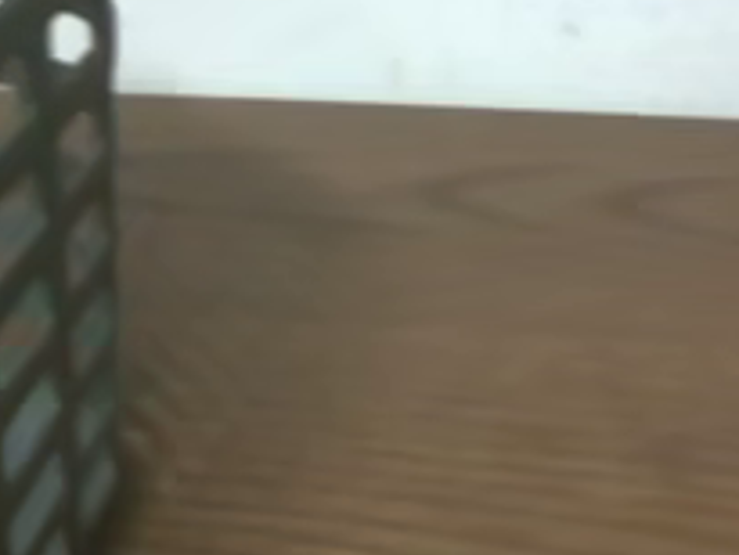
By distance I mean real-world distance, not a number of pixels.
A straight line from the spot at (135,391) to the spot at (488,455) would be twelve centimetres long.
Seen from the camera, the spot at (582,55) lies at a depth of sixty centimetres.
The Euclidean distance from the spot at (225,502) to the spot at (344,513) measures four centimetres.
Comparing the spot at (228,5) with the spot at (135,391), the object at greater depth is the spot at (228,5).
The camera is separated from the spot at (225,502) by thirty-six centimetres.
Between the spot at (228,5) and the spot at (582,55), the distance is eighteen centimetres.
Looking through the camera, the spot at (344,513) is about thirty-five centimetres away.
